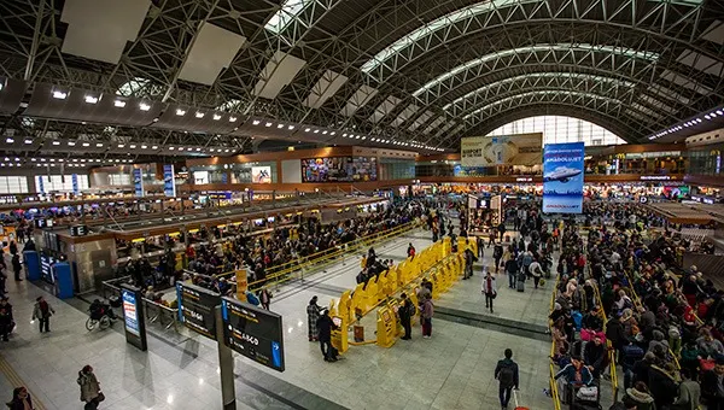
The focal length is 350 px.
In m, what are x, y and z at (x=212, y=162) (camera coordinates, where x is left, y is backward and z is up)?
(22.73, -53.69, 6.53)

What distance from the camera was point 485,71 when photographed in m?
38.8

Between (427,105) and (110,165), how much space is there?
56959mm

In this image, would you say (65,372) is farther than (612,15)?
No

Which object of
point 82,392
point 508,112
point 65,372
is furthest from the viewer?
point 508,112

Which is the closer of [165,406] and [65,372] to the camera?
[165,406]

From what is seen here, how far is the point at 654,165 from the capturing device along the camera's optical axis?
48.4 m

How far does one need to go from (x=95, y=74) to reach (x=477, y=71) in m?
34.4

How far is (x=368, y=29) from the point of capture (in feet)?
80.5

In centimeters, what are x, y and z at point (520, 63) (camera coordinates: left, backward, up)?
(-1678, -3722, 1499)

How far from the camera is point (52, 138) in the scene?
111ft

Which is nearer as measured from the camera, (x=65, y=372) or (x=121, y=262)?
(x=65, y=372)

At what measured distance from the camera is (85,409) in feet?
21.7

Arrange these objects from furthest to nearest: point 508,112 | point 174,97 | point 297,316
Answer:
point 508,112 → point 174,97 → point 297,316

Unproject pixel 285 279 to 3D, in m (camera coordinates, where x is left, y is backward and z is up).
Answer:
(3.40, -15.61, -3.29)

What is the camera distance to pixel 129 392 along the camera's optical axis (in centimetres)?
757

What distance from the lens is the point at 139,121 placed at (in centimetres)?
2292

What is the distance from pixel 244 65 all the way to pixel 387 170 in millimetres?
27297

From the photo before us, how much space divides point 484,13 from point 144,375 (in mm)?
28932

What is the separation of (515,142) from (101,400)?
21487 millimetres

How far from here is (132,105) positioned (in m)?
21.0

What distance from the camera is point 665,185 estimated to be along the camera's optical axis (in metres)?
47.2

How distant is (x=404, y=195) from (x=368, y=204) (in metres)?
21.4
